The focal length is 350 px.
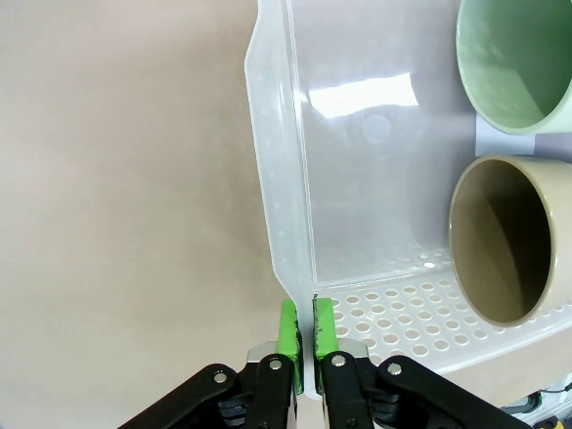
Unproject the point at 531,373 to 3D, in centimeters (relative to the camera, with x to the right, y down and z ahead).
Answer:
(25.0, 16.3, 27.4)

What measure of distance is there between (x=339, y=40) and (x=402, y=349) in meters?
0.153

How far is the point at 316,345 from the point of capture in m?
0.115

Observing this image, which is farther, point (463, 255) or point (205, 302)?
point (205, 302)

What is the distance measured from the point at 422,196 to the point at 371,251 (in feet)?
0.144

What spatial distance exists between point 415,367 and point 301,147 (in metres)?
0.118

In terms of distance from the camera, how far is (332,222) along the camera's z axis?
194 mm

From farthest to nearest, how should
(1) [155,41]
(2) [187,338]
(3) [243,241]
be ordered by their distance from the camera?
(2) [187,338] → (3) [243,241] → (1) [155,41]

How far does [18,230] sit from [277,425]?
0.670ft

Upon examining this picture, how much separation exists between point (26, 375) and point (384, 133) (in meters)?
0.338

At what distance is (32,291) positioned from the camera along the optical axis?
0.199m

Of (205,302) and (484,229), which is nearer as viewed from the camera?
(484,229)

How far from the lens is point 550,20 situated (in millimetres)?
123

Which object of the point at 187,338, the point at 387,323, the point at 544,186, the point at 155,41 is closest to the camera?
the point at 544,186

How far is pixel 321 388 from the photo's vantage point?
0.102 m

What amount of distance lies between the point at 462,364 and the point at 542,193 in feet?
0.299

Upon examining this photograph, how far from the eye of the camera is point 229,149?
17.6cm

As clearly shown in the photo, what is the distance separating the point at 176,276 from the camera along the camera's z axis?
20.0cm

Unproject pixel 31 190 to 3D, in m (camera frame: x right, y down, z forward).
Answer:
(-0.153, -0.015, 0.174)

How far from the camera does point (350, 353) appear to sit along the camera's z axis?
109 millimetres

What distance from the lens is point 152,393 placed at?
236mm

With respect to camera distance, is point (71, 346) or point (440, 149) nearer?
point (440, 149)

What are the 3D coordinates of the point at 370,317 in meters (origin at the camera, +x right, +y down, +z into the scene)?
(0.045, 0.056, 0.183)
